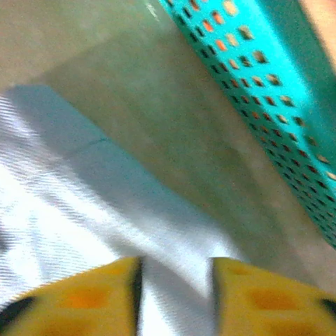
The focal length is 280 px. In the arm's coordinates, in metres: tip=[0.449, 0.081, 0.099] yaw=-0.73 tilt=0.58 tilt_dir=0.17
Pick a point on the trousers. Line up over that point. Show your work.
Trousers: pixel (55, 210)
Where the gripper would land: (129, 208)
Offset right in the picture ~ -0.042 m
Offset up in the picture ~ 0.002 m
Picture right, in the arm's axes = (cos(yaw), sin(yaw)) = (cos(-0.73), sin(-0.73)) = (0.745, -0.667)
Picture up, in the arm's axes = (-sin(yaw), cos(yaw)) = (0.667, 0.745)
Move = offset right * picture right + offset up * picture up = -0.042 * (0.745, -0.667) + 0.002 * (0.667, 0.745) = (-0.030, 0.030) m
Goal = tip + move = (0.449, 0.081) + (-0.030, 0.030) = (0.419, 0.111) m
Length of the move = sqrt((-0.030)**2 + 0.030**2) = 0.042 m
Lined up before moving (within 0.02 m)? 0.042 >= 0.02, so no
